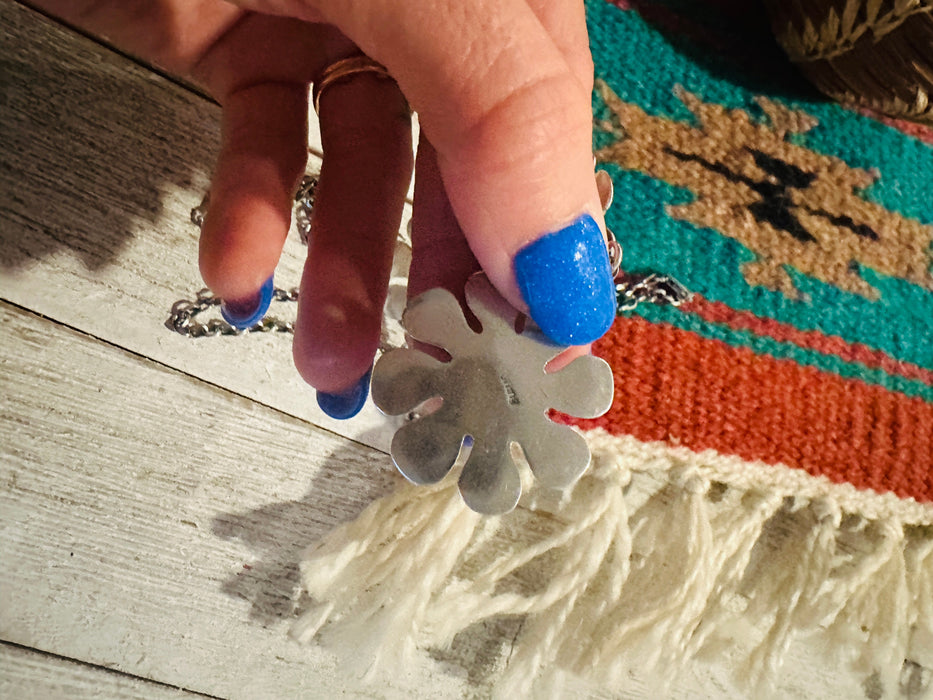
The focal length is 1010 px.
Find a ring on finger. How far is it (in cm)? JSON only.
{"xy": [345, 74], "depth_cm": 19.3}
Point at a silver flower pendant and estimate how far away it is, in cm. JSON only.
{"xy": [486, 398], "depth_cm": 16.8}
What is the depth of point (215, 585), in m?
0.213
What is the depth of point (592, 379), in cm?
16.8
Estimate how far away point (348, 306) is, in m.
0.173
